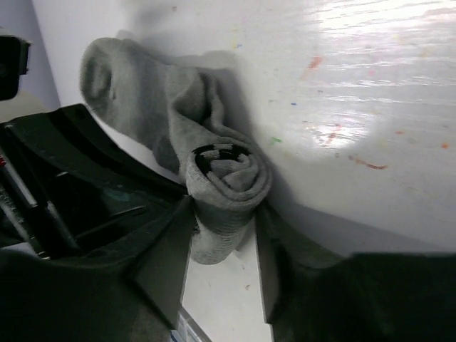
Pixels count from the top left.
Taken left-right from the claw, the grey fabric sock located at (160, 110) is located 4.7 centimeters left.
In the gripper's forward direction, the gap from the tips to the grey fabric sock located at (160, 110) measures 7.7 centimeters.
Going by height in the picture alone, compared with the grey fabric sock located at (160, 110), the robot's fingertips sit lower.
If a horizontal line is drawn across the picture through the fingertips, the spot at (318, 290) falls below it.
